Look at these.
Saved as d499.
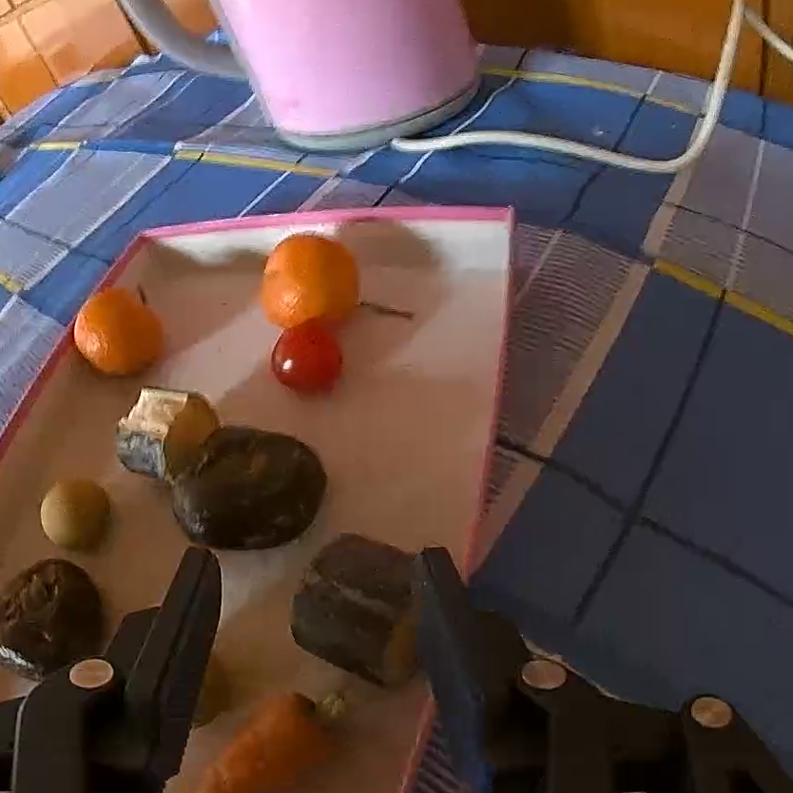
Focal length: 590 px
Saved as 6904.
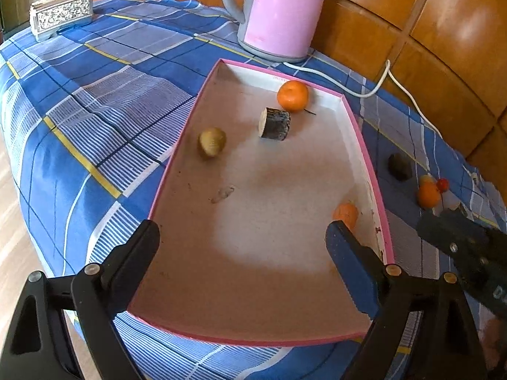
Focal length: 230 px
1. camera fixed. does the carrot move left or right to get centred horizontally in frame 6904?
Left.
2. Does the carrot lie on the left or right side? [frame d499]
Left.
